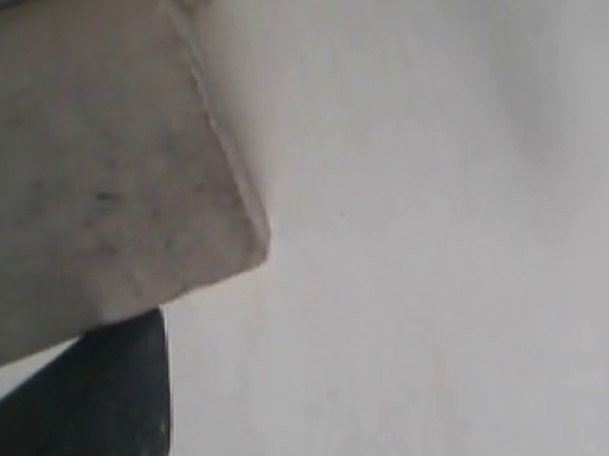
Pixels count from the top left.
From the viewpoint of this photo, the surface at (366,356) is 0.143 m away.
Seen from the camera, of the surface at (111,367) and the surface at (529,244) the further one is the surface at (529,244).
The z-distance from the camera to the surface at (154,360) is 0.116 m.
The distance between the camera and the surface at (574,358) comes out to 0.143 m.
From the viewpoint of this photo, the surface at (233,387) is 0.143 m away.
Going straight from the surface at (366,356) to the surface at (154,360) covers 0.039 m.
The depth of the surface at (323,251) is 0.141 m.
